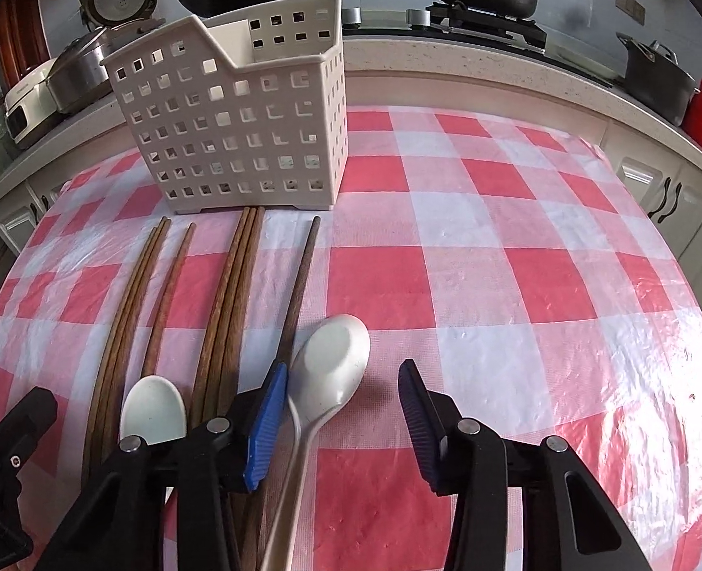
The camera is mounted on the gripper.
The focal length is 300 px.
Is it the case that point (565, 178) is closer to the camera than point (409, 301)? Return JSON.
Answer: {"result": false}
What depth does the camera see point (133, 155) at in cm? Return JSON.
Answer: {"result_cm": 33.7}
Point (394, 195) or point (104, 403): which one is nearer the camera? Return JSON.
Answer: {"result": "point (104, 403)"}
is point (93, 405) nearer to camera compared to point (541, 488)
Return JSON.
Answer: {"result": false}
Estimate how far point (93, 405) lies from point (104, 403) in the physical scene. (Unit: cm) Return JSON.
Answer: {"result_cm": 1.1}
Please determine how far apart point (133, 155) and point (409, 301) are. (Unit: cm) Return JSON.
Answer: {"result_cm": 44.7}
